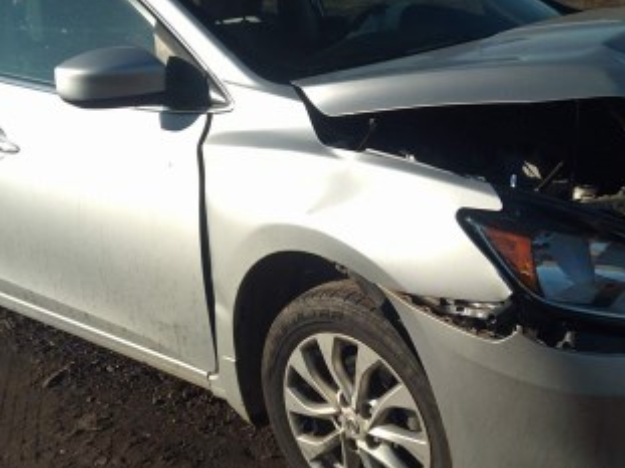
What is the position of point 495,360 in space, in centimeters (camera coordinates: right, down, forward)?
(41, 29, 233)

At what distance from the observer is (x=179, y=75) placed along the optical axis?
3107 mm

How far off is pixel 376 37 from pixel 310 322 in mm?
1149

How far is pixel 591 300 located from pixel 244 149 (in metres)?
1.09

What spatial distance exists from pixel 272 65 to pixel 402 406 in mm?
1122

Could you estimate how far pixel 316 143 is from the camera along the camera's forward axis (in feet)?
9.13

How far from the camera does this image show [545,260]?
92.2 inches

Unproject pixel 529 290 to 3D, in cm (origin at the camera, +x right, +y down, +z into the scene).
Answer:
(49, 13, 232)

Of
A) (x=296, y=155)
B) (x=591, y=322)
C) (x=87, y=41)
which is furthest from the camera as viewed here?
(x=87, y=41)

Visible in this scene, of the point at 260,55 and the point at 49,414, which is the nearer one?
the point at 260,55

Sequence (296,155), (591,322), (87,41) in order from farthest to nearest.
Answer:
(87,41)
(296,155)
(591,322)

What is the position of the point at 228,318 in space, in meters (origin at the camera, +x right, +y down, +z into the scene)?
(-0.24, 0.25, 3.04)

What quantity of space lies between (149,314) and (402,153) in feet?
3.44

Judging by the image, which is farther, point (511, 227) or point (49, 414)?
point (49, 414)

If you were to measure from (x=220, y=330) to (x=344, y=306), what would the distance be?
0.55 meters

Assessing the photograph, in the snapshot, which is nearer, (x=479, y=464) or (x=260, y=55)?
(x=479, y=464)

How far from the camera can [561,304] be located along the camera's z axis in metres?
2.31

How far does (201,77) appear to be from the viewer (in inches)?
122

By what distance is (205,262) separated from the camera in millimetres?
3040

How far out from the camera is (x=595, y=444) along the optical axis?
2288 mm

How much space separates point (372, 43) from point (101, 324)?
1.31m

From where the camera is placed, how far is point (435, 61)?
9.77 ft

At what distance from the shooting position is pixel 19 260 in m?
3.80
